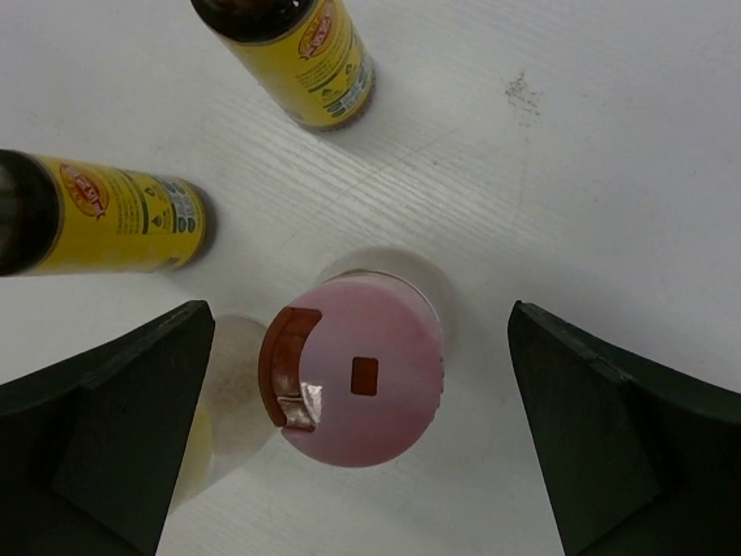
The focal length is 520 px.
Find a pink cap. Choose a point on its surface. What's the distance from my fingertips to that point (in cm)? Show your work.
Where the fingertips would meet: pixel (356, 313), depth ~ 14.9 cm
Pink cap: pixel (351, 356), depth ~ 12.6 cm
Ahead = object depth - fingertip depth = 12.6 - 14.9 = -2.3 cm
Right of the fingertips ~ -0.1 cm
Down from the fingertips ~ 0.8 cm
Distance = sqrt(ahead**2 + right**2 + down**2) = sqrt((-2.3)**2 + (-0.1)**2 + 0.8**2) = 2.4 cm
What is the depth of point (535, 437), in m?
0.124
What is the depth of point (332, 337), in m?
0.126
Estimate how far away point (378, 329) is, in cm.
12.6
